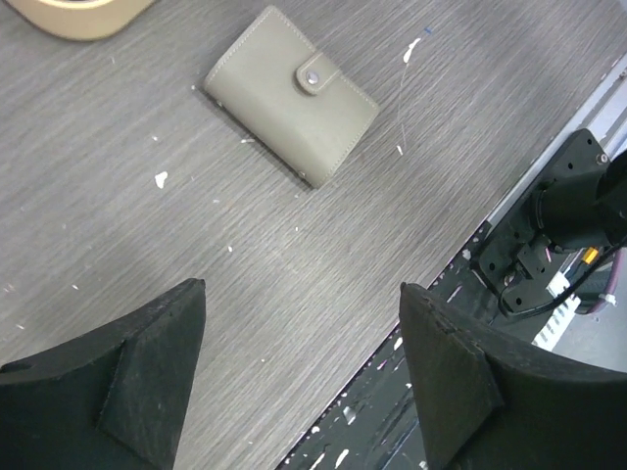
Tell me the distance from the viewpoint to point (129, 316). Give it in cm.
10.5 centimetres

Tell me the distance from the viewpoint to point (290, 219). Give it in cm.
30.1 centimetres

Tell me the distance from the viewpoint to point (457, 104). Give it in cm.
36.9 centimetres

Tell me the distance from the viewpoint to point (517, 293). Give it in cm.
35.9 centimetres

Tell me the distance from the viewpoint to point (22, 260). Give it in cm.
23.8 centimetres

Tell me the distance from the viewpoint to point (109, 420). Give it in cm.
7.6 centimetres

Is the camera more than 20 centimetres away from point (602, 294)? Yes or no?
yes

